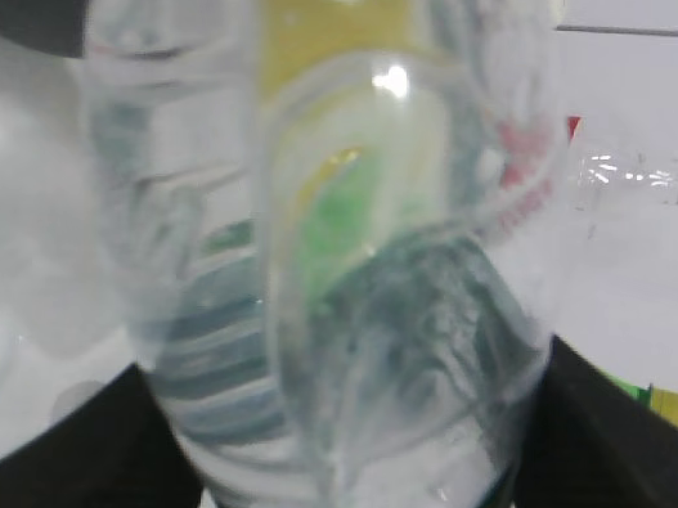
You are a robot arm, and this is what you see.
If you measured from the camera, how much farther would the surface at (650, 251) be than the surface at (32, 454) in mm? Number only. Answer: 434
Report the depth value at the surface at (116, 485). Give it in mm. Number only. Answer: 75
How far is the surface at (515, 400) from me, looking through this camera in mm? Number only. Answer: 107
Is the separation between the surface at (658, 86) and the camera under 1000 mm? Answer: Yes.
Who's closer to the camera, the surface at (625, 239) or the surface at (54, 503)? Answer: surface at (54, 503)
Can you estimate how far the surface at (116, 485) is from the surface at (32, 454) in mm? Number only. Answer: 11
What's the length of the vector from the surface at (515, 400) to the surface at (54, 503) in mm? Number only. Answer: 71
